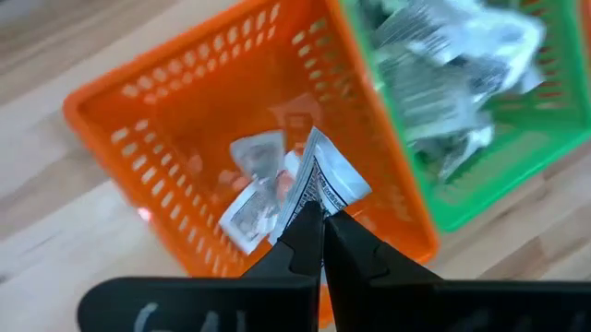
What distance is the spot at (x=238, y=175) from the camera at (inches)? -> 7.2
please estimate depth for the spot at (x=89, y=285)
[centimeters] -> 17.9
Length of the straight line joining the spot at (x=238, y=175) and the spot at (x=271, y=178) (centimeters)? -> 2.1
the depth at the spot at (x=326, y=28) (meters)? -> 0.131
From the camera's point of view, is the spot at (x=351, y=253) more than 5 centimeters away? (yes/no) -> Yes
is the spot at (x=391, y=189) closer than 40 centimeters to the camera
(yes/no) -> Yes
